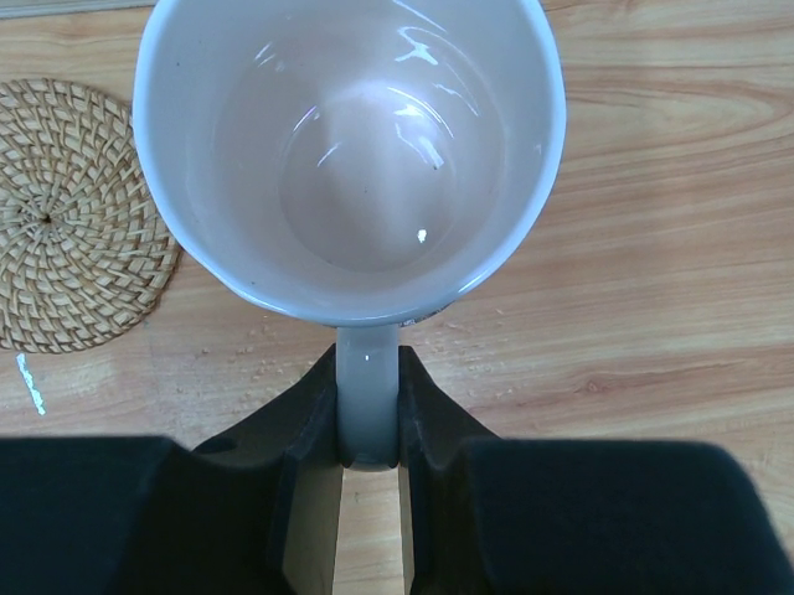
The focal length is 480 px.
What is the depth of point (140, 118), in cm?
9.5
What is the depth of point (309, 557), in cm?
7.1
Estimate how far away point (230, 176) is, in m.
0.121
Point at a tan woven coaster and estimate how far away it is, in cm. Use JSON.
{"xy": [68, 211], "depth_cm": 18.6}
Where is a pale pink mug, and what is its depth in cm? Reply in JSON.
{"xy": [360, 163], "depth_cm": 14.1}
